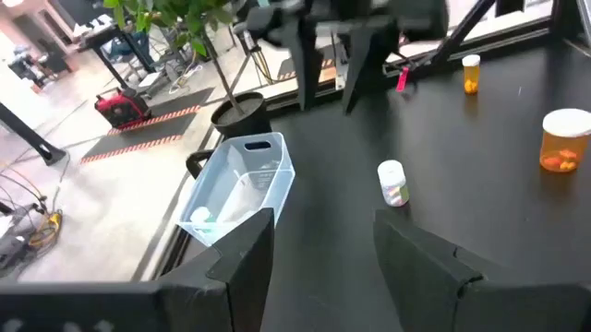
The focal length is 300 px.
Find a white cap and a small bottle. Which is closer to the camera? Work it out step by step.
White cap: at (567, 121), depth ≈ 34.5 cm
Small bottle: at (391, 171), depth ≈ 39.5 cm
Depths: 34.5 < 39.5
Answer: white cap
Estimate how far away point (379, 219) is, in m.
0.099
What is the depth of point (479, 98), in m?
0.522
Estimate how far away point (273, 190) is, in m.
0.474
